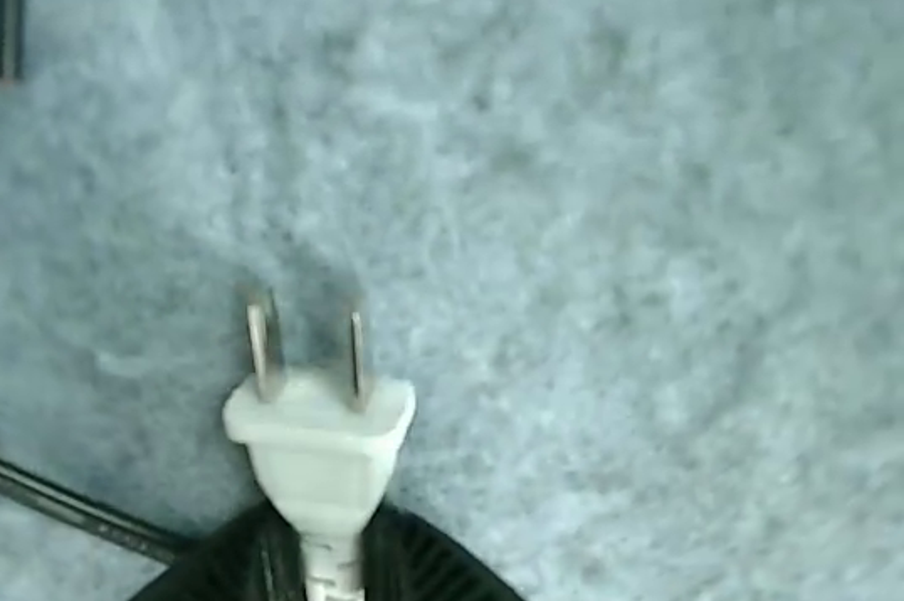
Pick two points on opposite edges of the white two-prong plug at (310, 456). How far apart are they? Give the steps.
Real size ≈ 2.2 cm
Edges: (228, 436), (391, 476)
Apparent size = √((391 − 228)² + (476 − 436)²) = 168 px
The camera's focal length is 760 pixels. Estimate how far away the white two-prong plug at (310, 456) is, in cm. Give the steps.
Depth = focal length × real size ÷ apparent size = 760 × 2.2 ÷ 168 = 10.0 cm
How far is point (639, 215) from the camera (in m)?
0.096
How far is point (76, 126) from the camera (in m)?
0.092
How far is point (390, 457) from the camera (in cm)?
9.7
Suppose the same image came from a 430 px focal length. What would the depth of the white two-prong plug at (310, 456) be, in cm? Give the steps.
Depth = focal length × real size ÷ apparent size = 430 × 2.2 ÷ 168 = 5.6 cm
